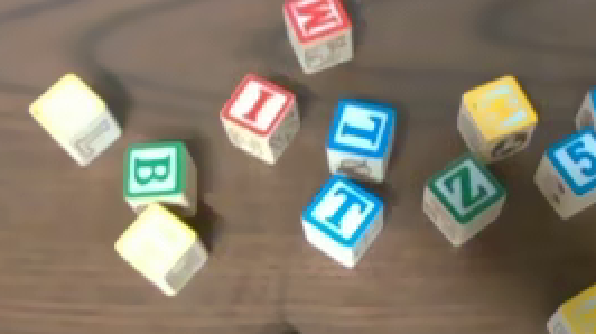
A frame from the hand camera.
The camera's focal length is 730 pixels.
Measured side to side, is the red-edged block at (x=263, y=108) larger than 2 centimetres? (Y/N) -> Y.
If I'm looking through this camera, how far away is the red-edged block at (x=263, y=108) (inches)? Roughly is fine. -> 15 inches or so.
